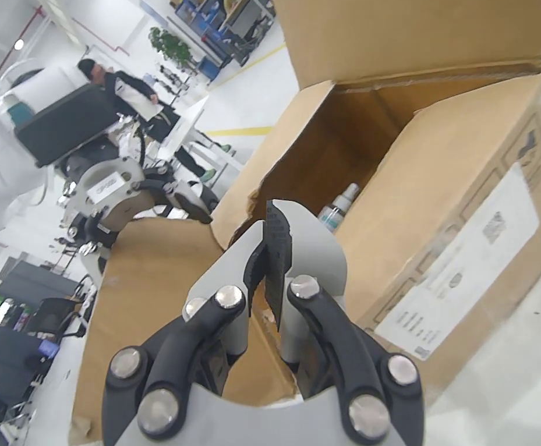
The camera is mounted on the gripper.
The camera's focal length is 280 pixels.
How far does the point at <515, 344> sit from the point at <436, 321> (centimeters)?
distance from the point at <436, 321> to the point at <515, 344> is roughly 10.3 centimeters

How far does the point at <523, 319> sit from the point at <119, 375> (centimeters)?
distance from the point at <119, 375> to the point at <523, 319> is roughly 29.4 centimeters

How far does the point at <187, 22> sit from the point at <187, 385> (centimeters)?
distance from the point at <187, 385> to the point at <187, 22> is roughly 610.7 centimeters

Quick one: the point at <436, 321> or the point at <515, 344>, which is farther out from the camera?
Of the point at <515, 344> and the point at <436, 321>, the one sitting further away is the point at <515, 344>.

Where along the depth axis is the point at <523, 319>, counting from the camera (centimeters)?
From the lens, the point at <523, 319> is about 21.7 centimeters away.

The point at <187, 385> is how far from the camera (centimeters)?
Measured from the camera, the point at <187, 385> is 6.0 centimeters away.

